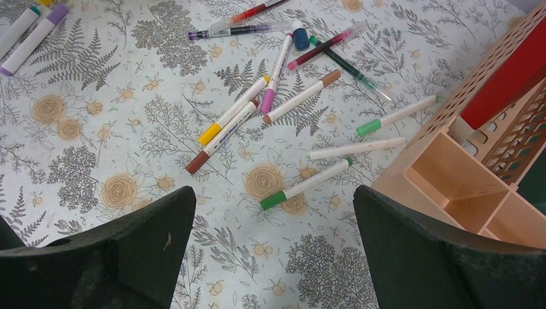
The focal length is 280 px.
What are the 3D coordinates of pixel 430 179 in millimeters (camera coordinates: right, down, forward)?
(188, 26, 335)

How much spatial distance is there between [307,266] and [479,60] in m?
0.377

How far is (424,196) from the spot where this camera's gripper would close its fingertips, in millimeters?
172

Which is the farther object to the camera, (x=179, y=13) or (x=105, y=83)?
(x=179, y=13)

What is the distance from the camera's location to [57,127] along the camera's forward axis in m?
0.346

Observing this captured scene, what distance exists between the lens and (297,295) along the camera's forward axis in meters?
0.305

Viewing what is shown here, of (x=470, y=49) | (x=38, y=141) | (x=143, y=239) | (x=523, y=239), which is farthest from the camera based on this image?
(x=470, y=49)

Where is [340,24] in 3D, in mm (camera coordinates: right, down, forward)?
(94, -194, 405)

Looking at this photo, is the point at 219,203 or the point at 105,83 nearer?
the point at 219,203

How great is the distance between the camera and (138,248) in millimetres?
89

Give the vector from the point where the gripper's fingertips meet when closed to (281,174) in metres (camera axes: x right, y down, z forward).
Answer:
(0.007, 0.003, 0.192)

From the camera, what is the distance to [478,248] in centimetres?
6.3

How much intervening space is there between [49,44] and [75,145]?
15.7 centimetres

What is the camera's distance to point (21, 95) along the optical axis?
1.167 ft

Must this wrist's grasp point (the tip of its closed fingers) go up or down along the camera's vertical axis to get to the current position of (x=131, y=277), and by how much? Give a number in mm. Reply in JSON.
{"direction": "down", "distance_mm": 19}

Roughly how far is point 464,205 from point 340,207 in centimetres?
13.3

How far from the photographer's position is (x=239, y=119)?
0.349 meters

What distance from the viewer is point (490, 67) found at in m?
0.308

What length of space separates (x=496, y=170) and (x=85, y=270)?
376 mm

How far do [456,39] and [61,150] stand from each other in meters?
0.560

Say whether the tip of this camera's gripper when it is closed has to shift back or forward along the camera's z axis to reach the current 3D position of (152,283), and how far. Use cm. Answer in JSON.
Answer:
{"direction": "back", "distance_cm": 5.1}

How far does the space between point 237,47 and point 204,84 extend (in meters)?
0.072

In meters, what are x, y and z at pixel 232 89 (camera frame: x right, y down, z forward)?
(-0.057, -0.090, 0.370)

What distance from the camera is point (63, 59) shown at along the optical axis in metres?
0.372

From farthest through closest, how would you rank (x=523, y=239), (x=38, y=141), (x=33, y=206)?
(x=38, y=141)
(x=33, y=206)
(x=523, y=239)

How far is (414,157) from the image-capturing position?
266 millimetres

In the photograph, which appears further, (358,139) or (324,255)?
(358,139)
